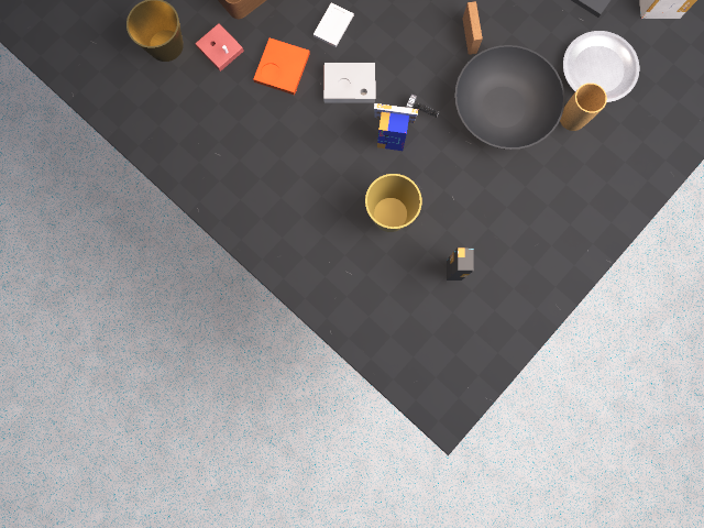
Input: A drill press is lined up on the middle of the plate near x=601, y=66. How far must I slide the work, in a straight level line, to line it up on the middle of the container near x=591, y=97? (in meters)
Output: 0.104
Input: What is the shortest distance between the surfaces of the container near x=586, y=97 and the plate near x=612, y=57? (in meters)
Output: 0.012
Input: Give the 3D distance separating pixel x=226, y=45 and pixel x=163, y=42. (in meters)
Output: 0.117
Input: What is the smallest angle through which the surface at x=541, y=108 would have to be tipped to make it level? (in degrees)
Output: 36
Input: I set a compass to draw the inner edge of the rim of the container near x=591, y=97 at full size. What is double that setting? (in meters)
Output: 0.048
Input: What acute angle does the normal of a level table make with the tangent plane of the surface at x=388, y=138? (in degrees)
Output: 0
